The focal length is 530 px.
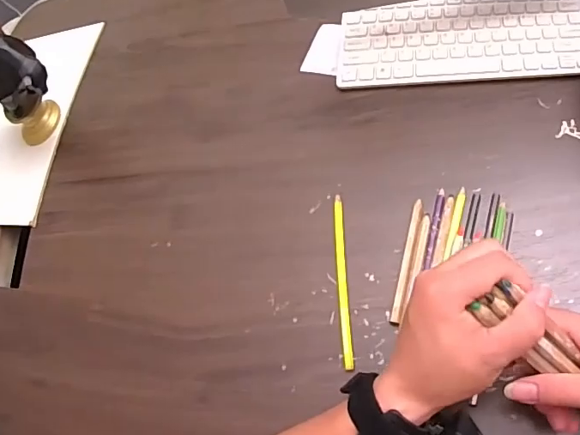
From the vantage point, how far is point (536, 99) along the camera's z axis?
47.9 centimetres

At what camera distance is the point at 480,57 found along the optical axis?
0.500 m

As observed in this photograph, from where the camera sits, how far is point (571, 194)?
0.430 metres

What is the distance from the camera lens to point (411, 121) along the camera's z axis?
511mm

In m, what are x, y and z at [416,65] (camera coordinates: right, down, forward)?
(0.131, -0.159, 0.524)

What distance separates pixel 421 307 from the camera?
299 mm

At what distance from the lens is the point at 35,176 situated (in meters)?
0.639

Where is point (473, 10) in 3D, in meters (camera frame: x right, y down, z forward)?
(0.198, -0.229, 0.525)

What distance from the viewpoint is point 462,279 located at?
29.1 centimetres

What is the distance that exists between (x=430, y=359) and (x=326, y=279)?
0.612 feet

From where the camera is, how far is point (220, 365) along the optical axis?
1.538 ft

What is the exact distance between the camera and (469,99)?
19.72 inches

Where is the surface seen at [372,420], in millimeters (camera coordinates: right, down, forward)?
(42, 128, 312)
